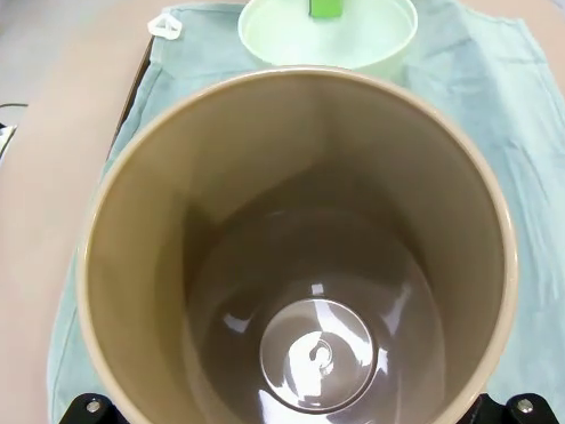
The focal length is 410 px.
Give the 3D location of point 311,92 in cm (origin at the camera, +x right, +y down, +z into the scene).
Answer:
(0.8, -3.6, 12.0)

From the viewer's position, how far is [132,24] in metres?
0.427

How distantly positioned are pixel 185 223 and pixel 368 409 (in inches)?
3.59

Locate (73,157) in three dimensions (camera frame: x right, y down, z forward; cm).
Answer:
(-18.2, -4.8, 32.9)

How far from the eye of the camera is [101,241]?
3.99 inches

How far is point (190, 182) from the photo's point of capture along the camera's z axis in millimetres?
130

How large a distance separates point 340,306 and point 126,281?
0.285 feet

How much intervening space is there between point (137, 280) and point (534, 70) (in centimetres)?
37.2

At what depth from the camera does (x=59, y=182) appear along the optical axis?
12.44 inches

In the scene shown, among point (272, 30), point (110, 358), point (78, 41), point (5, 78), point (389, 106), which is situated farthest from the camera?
point (5, 78)

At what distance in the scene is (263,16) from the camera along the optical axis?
0.931 ft

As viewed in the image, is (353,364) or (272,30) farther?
(272,30)

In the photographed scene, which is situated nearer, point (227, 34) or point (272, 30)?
point (272, 30)

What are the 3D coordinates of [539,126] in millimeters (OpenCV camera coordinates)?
(206, -70, 284)

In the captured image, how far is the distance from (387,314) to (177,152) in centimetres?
9.7

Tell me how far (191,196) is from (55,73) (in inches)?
15.15

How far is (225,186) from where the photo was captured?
14.0 centimetres

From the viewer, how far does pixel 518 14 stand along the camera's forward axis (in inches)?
14.41

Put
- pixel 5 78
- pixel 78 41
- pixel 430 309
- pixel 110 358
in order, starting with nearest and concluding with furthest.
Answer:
pixel 110 358
pixel 430 309
pixel 78 41
pixel 5 78

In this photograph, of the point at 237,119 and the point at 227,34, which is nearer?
the point at 237,119

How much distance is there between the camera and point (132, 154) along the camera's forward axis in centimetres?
10.9

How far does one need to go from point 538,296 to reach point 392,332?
0.115 meters

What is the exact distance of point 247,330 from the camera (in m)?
0.160
